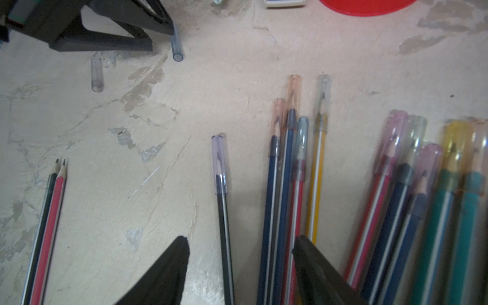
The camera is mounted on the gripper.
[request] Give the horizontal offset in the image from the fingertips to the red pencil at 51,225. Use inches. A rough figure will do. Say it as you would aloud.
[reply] left seven inches
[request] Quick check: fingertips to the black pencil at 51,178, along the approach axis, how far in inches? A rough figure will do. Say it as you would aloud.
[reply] three inches
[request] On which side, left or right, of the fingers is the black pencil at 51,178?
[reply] left
